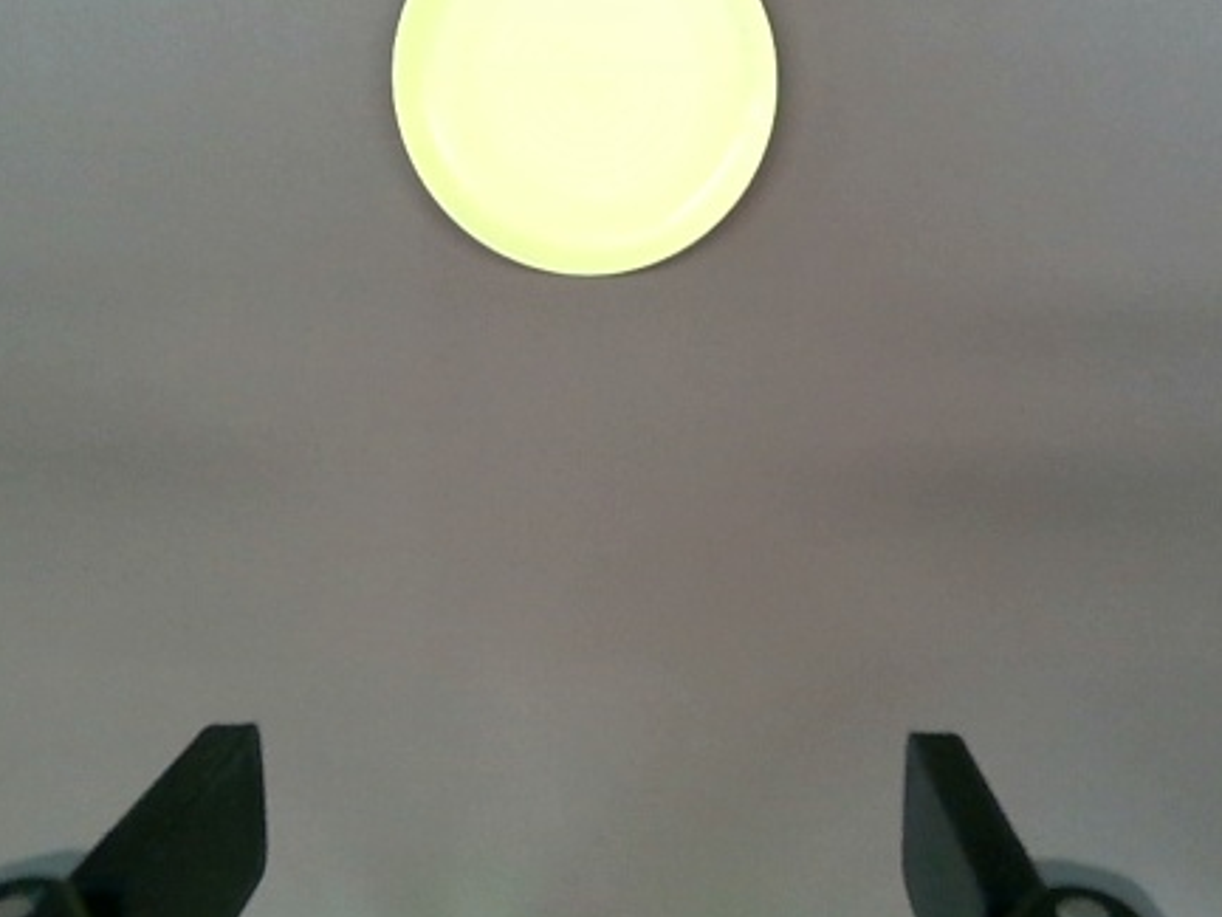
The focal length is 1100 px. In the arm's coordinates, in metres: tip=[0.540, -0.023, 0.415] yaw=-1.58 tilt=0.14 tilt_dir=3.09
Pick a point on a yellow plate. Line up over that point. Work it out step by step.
Yellow plate: at (582, 63)
Spot straight below the gripper: (643, 276)
Error right in the picture ≈ -0.029 m
Error up in the picture ≈ 0.108 m
Picture right, in the arm's axes = (cos(yaw), sin(yaw)) = (cos(-1.58), sin(-1.58)) = (-0.009, -1.000)
Picture up, in the arm's axes = (-sin(yaw), cos(yaw)) = (1.000, -0.009)
Move = error right · picture right + error up · picture up = -0.029 · (-0.009, -1.000) + 0.108 · (1.000, -0.009) = (0.108, 0.028) m
Target = tip + move = (0.540, -0.023) + (0.108, 0.028) = (0.648, 0.005) m
Length of the move = √(0.108² + 0.028²) = 0.112 m
Lined up before the move (within 0.02 m)? 0.112 ≥ 0.02, so no
